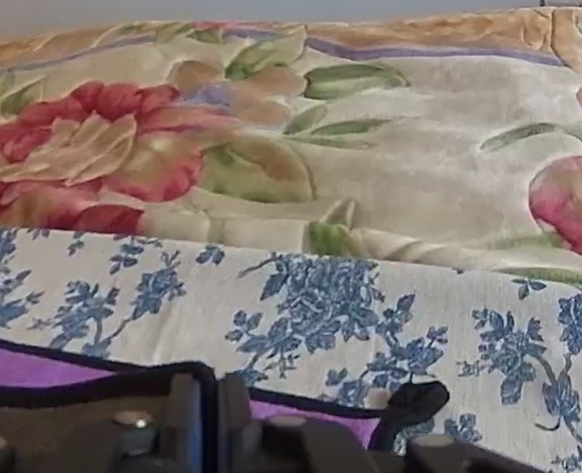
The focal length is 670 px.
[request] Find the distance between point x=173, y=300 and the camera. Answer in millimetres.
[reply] 359
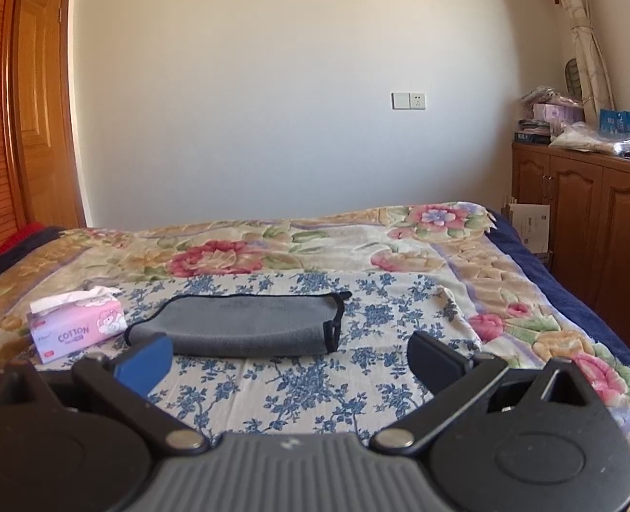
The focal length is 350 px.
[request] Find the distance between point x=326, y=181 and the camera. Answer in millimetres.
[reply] 1825
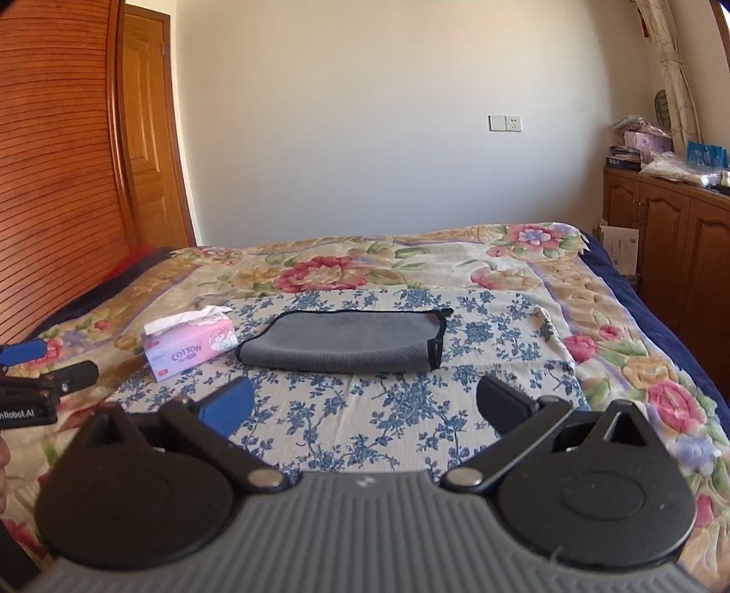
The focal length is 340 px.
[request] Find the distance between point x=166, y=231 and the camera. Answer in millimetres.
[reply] 1770
